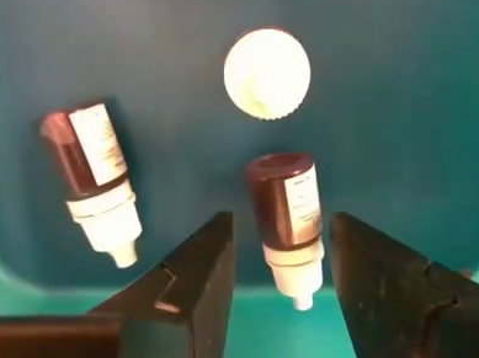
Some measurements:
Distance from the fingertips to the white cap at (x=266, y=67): 2.0 in.
